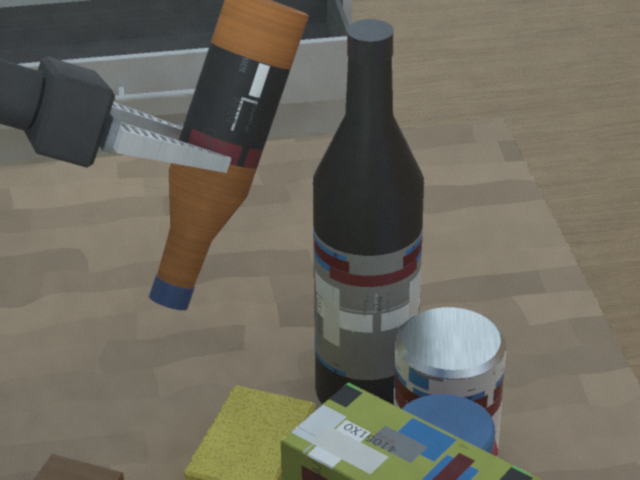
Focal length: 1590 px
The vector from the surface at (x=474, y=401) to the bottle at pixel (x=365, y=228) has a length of five inches.
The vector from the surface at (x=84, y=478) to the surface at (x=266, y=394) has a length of six inches.
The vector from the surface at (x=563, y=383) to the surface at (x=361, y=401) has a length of fifteen inches.
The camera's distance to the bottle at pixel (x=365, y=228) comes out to forty-two inches.
